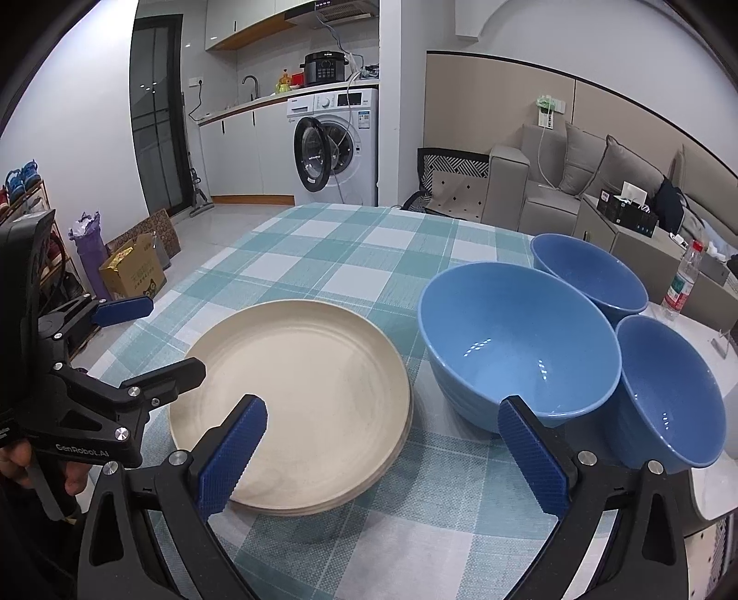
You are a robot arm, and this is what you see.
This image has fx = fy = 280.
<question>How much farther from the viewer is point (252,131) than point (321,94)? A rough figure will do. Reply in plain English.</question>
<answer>Around 0.4 m deeper.</answer>
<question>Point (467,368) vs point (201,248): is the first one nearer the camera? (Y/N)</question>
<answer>Y</answer>
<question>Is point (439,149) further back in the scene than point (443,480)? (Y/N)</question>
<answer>Y</answer>
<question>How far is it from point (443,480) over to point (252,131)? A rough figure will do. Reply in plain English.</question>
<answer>That's roughly 2.4 m.</answer>
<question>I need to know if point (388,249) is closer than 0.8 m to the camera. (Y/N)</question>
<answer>Y</answer>
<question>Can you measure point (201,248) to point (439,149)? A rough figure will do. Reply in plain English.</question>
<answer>Straight line: 1.8 m.</answer>
